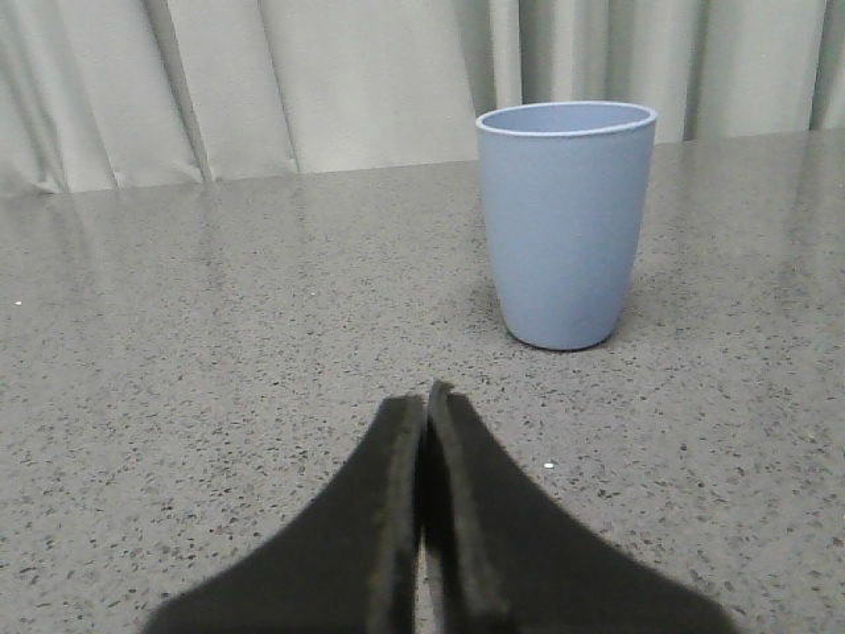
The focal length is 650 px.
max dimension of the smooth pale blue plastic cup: 12.1 cm
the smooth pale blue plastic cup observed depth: 25.6 cm
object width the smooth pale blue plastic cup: 6.6 cm
